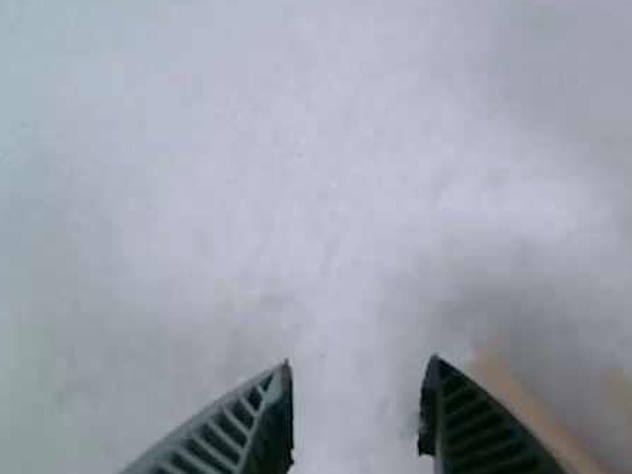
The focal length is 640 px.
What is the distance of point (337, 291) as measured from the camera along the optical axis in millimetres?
209

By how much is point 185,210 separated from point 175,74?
0.063 metres

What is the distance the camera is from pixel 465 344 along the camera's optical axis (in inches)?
7.76

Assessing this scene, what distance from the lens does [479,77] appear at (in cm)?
24.3

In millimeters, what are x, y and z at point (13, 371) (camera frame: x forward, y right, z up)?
(208, -97, -43)

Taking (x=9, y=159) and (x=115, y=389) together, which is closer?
(x=115, y=389)

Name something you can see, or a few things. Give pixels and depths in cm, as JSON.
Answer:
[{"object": "table", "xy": [300, 128], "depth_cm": 24.0}]

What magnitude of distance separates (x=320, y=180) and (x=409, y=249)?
0.041m

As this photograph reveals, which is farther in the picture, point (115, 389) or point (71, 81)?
point (71, 81)

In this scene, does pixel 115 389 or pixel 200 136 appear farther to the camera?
pixel 200 136

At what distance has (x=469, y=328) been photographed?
199 millimetres

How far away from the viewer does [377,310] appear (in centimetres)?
20.5

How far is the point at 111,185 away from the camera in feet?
0.776

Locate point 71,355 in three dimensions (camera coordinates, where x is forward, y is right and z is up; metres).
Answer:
(0.208, -0.079, -0.038)

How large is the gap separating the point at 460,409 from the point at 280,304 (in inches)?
4.14

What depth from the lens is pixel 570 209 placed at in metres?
0.215

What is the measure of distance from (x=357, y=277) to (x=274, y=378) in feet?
0.293

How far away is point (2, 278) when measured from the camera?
8.81 inches
